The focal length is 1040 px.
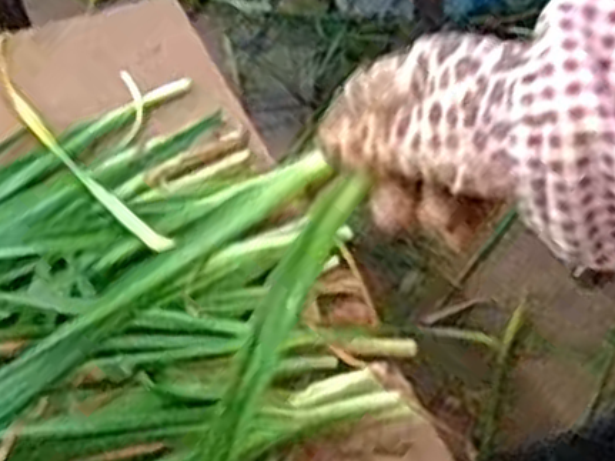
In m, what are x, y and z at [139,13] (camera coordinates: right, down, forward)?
(-0.132, -0.171, 0.808)

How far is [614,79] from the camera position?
0.34m

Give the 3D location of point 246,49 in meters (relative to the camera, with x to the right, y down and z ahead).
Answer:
(-0.082, -0.244, 1.379)

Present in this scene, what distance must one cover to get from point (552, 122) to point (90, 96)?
0.48 metres

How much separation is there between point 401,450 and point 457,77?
0.807 feet

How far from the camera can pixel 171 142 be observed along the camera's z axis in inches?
26.77

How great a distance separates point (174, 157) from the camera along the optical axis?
0.66m

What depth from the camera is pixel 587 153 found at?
32.8cm

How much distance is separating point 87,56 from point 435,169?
0.48m

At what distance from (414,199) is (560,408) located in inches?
26.06

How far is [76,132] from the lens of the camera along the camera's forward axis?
71.6 cm

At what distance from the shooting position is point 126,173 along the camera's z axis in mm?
662

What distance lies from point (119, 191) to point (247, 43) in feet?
2.54

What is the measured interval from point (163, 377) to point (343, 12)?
0.90 m

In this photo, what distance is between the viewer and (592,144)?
1.071 feet

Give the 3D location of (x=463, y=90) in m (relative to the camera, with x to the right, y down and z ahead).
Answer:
(0.054, -0.049, 0.358)

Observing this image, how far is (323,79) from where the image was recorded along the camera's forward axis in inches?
52.00

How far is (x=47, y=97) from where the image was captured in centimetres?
74.8
